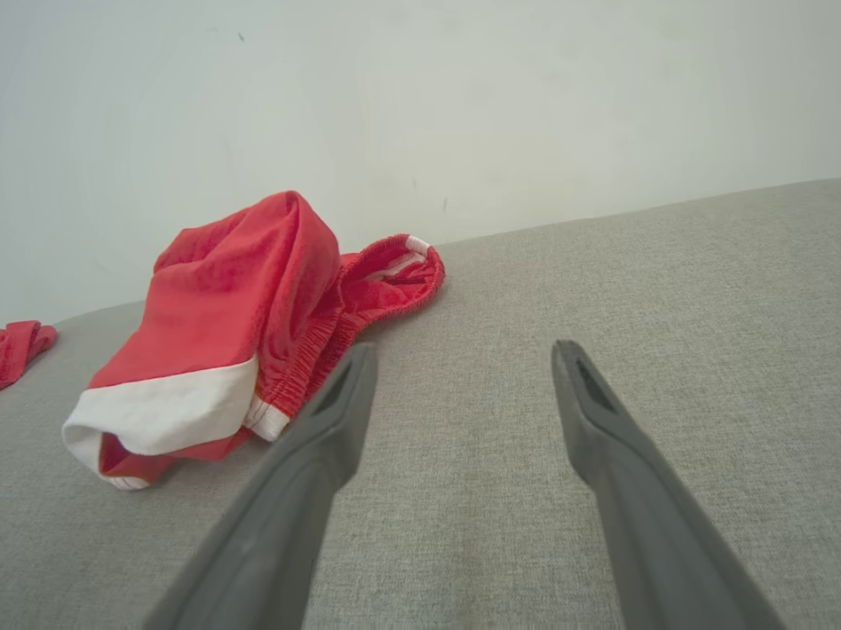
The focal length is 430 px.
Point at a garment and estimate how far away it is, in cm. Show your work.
Location: (260, 307)
Edge pixels: (84, 464), (335, 239)
Apparent size = √((335 − 84)² + (464 − 239)²) = 337 px
Real size ≈ 16.7 cm
Distance from the camera = focal length × real size / apparent size = 430 × 16.7 / 337 = 21.3 cm
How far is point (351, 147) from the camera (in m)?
0.567
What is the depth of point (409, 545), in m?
0.179
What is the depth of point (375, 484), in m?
0.204
